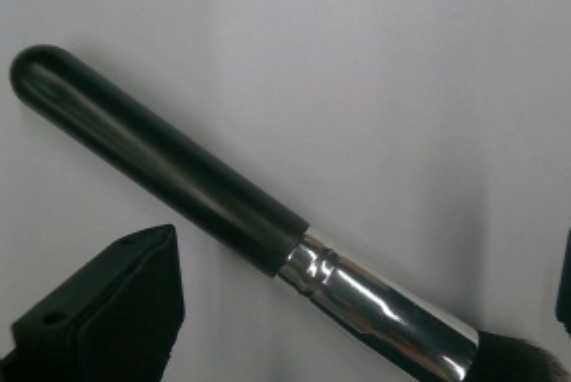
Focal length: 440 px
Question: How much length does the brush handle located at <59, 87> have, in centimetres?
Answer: 8.1 cm

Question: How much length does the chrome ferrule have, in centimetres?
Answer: 5.1 cm

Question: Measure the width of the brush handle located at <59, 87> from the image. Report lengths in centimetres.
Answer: 1.6 cm

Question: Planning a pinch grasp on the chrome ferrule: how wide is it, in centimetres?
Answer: 1.6 cm

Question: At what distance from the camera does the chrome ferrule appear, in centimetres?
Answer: 10.6 cm

